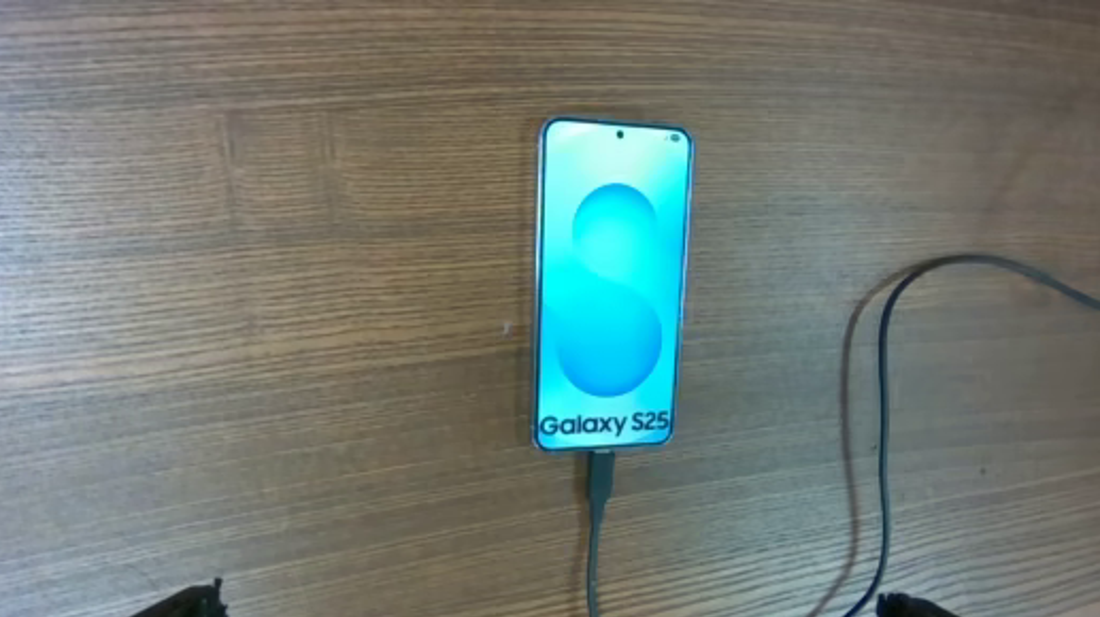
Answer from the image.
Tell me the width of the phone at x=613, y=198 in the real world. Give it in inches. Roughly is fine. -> Around 3 in.
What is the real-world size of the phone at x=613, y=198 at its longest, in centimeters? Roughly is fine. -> Around 14 cm.
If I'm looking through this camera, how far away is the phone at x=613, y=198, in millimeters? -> Around 301 mm.
